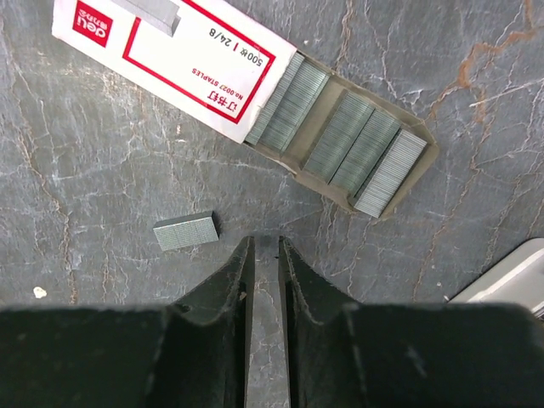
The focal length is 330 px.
Determine whether the surface at x=158, y=89 is located at a distance greater than 10 inches from the camera. Answer yes or no. -> no
The surface at x=158, y=89 to the surface at x=320, y=116, how far, in inches? -> 2.4 inches
Compute the norm of the vector from the surface at x=375, y=29 to the surface at x=494, y=383. Use inches. -> 4.8 inches
Is the surface at x=320, y=116 more remote from the camera than the surface at x=273, y=232? Answer yes or no. -> no
Tell which is farther away: the surface at x=375, y=29 or the surface at x=149, y=195. -> the surface at x=149, y=195
What's the distance to the surface at x=136, y=278 from the camera position, in inches? -> 6.4 inches
How far is the surface at x=149, y=195 to the surface at x=136, y=278, in inches? -> 1.8 inches
The surface at x=494, y=383 is how far from the camera, in inches? -> 1.2 inches
